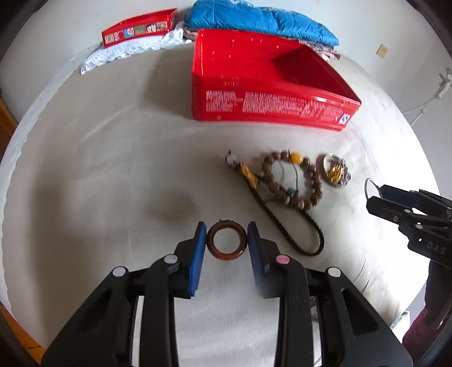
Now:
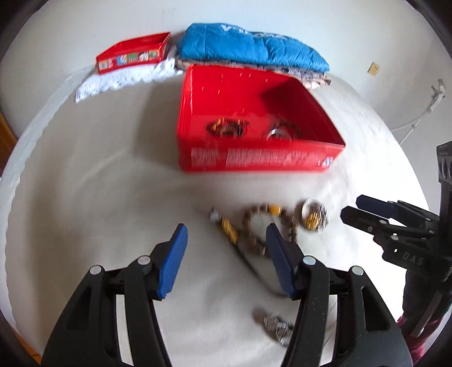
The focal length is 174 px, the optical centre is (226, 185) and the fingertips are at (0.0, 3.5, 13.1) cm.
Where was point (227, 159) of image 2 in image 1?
[244, 105]
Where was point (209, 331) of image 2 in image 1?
[225, 300]
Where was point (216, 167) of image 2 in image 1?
[232, 114]
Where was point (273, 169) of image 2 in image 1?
[291, 121]
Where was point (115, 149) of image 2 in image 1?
[123, 104]
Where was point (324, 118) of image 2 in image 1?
[337, 79]
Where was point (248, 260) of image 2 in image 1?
[270, 210]
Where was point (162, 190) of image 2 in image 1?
[173, 137]
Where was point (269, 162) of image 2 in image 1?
[287, 111]
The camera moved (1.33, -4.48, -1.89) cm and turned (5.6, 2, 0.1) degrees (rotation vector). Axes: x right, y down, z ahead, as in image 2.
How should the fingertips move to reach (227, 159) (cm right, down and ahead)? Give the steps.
Match in image 1: (244, 105)
Lens distortion: too large to triangulate
Depth ≈ 21.6 cm
Right of the camera = (x − centre x) × depth ÷ focal length = (227 − 226) × 21.6 ÷ 174 = 0.1 cm
Down from the camera = (y − centre y) × depth ÷ focal length = (159 − 185) × 21.6 ÷ 174 = -3.2 cm
From the fingertips = (right, down, depth) − fingertips = (0.1, -3.2, 21.6) − (0.0, 3.5, 13.1) = (0.1, -6.7, 8.5) cm
If I closed now, would that point be between the fingertips? no
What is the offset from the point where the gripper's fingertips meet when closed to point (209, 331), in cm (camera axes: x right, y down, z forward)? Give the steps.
Match in image 1: (225, 300)
Lens distortion: too large to triangulate
Depth ≈ 13.8 cm
Right of the camera ≈ -1.9 cm
Down from the camera ≈ 15.9 cm
From the fingertips = (right, down, depth) − fingertips = (-1.9, 15.9, 13.8) − (0.0, 3.5, 13.1) = (-1.9, 12.4, 0.7) cm
If I closed now, would that point be between the fingertips? no
